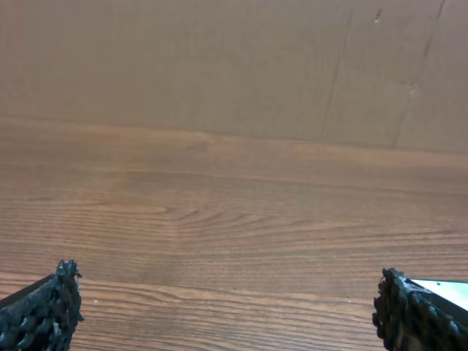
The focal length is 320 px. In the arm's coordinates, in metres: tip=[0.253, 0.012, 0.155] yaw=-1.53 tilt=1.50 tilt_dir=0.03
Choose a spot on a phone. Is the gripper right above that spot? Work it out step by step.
Phone: at (458, 292)
Where the gripper would land: below the picture
Gap right in the picture ≈ 0.235 m
Gap up in the picture ≈ 0.142 m
Picture right, in the arm's axes = (cos(yaw), sin(yaw)) = (cos(-1.53), sin(-1.53)) = (0.041, -0.999)
Picture up, in the arm's axes = (-sin(yaw), cos(yaw)) = (0.999, 0.041)
Move = gap right × picture right + gap up × picture up = 0.235 × (0.041, -0.999) + 0.142 × (0.999, 0.041) = (0.151, -0.229) m
New position = tip + move = (0.253, 0.012) + (0.151, -0.229) = (0.404, -0.217) m
Length of the move = √(0.151² + (-0.229)²) = 0.274 m
Lined up (within 0.02 m)? 0.274 ≥ 0.02, so no
